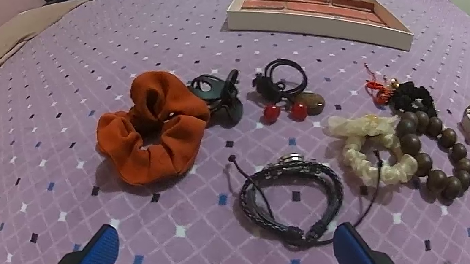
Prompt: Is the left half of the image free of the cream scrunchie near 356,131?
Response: Yes.

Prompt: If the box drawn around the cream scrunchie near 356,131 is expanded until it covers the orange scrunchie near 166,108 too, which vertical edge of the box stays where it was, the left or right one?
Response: Right.

